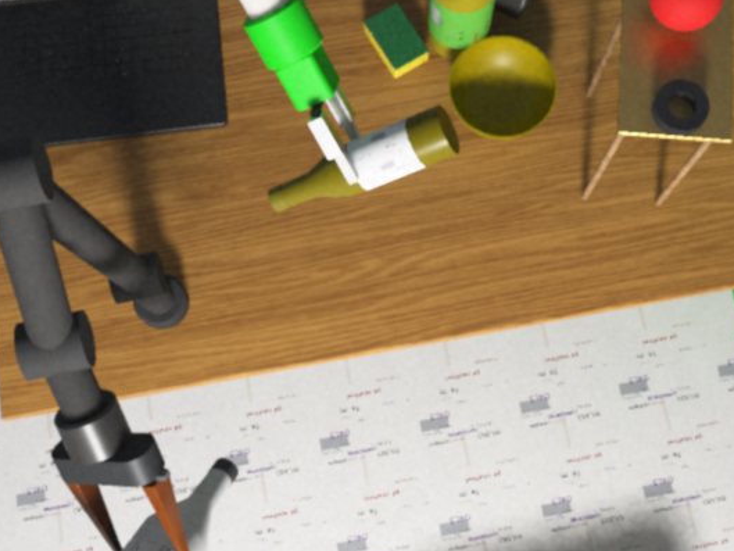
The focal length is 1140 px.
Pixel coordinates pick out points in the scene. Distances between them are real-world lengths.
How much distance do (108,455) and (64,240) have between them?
0.205m

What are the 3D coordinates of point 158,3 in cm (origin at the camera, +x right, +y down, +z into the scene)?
(-30.3, -39.6, 164.9)

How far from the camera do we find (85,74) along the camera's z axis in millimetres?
1628

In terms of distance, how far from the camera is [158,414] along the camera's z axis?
243.1cm

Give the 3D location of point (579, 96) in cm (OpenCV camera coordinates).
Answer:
(30.2, -25.5, 161.7)

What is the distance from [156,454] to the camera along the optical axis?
108.9 cm

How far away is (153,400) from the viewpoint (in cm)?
243.7

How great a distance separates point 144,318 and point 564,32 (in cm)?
71.9

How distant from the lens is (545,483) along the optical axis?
238.2 cm

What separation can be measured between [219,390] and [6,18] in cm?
102.4

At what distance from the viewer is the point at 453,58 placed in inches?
64.20

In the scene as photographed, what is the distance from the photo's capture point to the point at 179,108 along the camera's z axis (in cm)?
161.4

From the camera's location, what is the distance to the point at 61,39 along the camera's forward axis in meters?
1.640

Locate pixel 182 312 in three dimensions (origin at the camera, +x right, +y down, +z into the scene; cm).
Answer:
(-24.7, 5.0, 153.5)

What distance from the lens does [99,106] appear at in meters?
1.618
